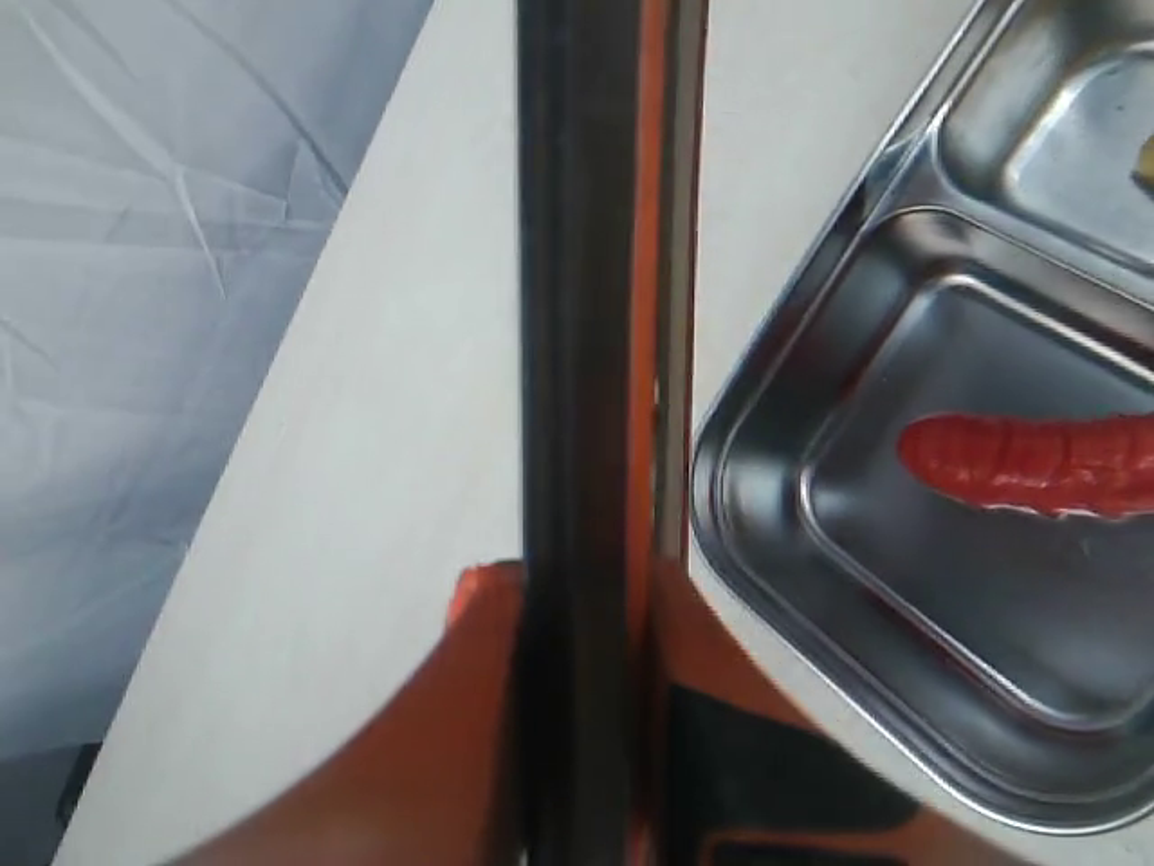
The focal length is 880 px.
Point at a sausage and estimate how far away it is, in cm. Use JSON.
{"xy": [1043, 468], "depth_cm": 25.3}
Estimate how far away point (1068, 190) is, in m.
0.287
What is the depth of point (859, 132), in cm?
33.3
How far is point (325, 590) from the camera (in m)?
0.473
